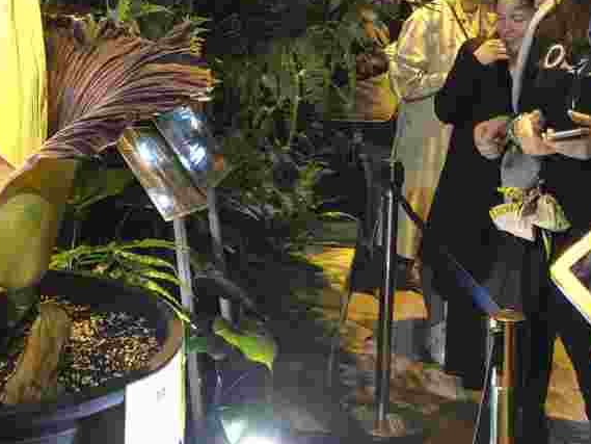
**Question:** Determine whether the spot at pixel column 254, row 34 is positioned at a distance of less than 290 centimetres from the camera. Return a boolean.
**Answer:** False

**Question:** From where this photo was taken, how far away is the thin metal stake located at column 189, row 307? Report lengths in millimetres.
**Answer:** Roughly 4754 millimetres.

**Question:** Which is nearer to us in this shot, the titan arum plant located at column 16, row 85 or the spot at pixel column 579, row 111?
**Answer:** The titan arum plant located at column 16, row 85.

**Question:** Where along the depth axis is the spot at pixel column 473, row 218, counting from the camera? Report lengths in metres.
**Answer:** Roughly 5.037 metres.

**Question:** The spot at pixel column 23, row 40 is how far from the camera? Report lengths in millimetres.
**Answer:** Roughly 3057 millimetres.

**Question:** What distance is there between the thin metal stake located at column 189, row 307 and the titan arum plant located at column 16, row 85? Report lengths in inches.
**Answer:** Roughly 76.9 inches.

